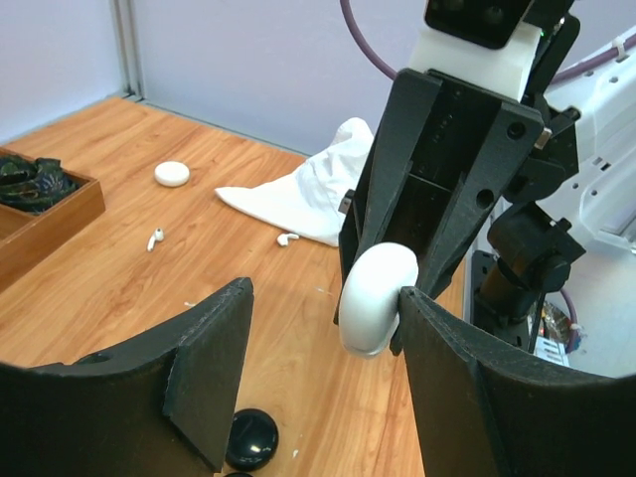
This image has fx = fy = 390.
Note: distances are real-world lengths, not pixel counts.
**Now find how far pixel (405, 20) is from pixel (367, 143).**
21.8 cm

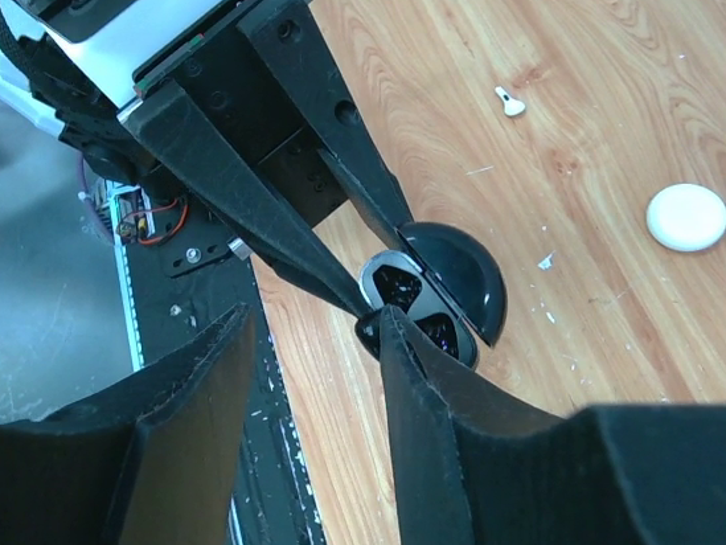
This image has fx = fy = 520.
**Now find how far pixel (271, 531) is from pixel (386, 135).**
33.6 cm

